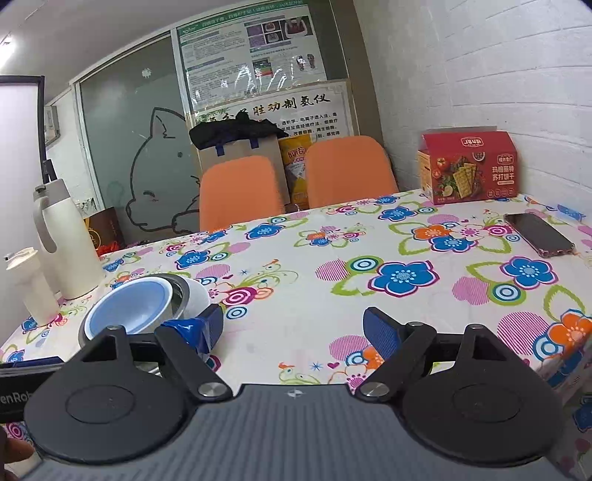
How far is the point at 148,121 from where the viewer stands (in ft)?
4.74

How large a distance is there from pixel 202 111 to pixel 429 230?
144.7cm

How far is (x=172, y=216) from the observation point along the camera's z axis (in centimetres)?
168.4

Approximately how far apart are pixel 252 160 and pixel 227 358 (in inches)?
37.20

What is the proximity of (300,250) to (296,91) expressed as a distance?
4.071 feet

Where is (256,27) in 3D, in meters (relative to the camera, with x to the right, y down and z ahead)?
(-0.231, -1.231, 1.223)

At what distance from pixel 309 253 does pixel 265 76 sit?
131.2 cm

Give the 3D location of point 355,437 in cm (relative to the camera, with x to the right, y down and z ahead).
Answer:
(1.1, 3.7, 4.2)

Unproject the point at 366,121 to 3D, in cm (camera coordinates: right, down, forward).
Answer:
(40.0, -69.0, 144.9)

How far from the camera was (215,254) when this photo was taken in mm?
536

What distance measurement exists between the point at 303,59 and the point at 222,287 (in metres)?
1.42

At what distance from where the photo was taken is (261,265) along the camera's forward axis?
0.45m

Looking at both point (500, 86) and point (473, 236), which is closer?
point (473, 236)

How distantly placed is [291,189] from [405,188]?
1.945 feet

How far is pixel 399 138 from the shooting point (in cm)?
123.5

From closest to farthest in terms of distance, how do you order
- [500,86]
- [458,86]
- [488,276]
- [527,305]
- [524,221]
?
[527,305] < [488,276] < [524,221] < [500,86] < [458,86]

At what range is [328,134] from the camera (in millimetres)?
1483

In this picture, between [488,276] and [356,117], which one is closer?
[488,276]

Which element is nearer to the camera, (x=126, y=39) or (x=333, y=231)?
(x=333, y=231)

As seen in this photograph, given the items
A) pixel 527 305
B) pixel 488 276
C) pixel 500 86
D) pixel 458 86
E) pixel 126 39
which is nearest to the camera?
pixel 527 305

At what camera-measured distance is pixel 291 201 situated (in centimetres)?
143.5

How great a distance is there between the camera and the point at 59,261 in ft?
1.38

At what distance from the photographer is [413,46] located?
78.6 centimetres
